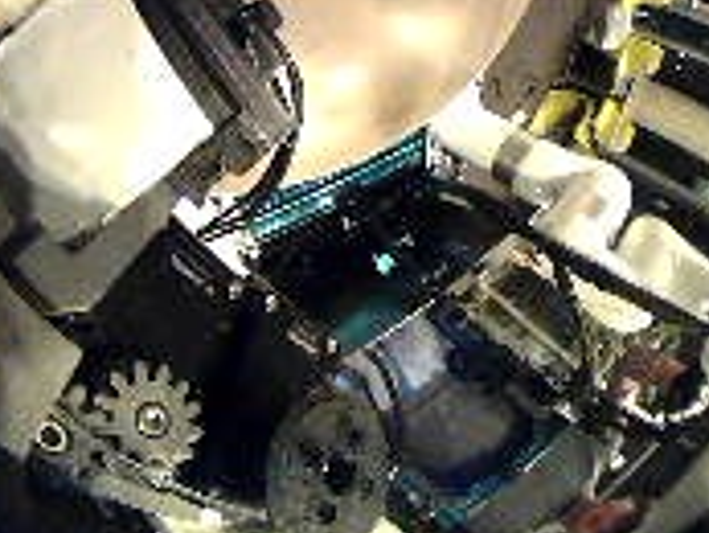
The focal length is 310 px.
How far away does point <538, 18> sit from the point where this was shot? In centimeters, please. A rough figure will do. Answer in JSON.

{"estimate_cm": 141}

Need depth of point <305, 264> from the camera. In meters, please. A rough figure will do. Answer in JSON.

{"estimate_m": 0.56}

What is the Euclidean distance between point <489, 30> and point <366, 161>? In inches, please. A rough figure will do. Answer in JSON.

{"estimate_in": 11}

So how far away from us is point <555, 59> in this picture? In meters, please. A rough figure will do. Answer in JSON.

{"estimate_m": 1.88}

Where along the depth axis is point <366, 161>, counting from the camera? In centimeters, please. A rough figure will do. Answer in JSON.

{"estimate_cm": 46}

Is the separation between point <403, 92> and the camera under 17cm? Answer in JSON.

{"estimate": false}

